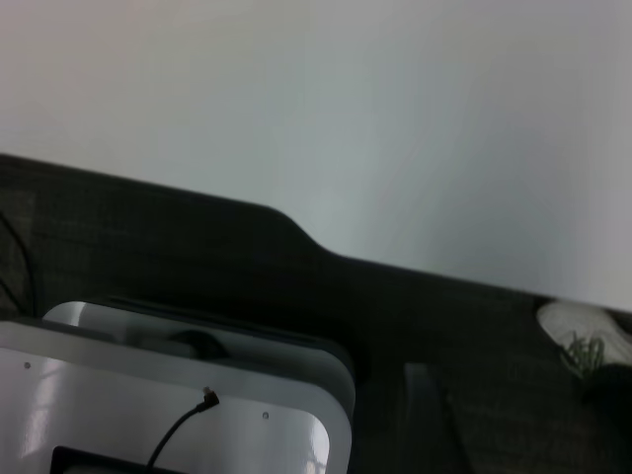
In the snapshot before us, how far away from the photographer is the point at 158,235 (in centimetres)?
129.2

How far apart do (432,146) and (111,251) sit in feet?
3.36

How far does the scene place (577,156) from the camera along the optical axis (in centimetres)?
42.0

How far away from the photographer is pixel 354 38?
16.83 inches

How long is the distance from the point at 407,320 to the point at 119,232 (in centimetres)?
64.1

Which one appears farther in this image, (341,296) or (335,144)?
(341,296)

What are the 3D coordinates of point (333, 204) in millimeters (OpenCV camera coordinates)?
(17, -27, 437)

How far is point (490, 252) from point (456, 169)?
6.4 cm

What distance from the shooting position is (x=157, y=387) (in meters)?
0.58

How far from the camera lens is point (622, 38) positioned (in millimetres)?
411

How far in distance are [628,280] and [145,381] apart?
1.397 feet

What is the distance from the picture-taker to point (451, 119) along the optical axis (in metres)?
0.43

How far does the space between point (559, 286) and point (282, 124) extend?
228mm

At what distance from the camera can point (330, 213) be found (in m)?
0.44

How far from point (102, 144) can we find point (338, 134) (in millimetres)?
175

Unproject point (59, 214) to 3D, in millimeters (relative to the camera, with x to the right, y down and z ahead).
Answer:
(-544, -59, 1312)

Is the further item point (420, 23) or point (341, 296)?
point (341, 296)

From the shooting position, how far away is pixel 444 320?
4.080ft

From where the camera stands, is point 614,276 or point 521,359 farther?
point 521,359

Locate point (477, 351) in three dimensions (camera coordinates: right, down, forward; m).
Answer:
(0.343, 0.224, 1.241)

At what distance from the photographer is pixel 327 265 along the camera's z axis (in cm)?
126.0
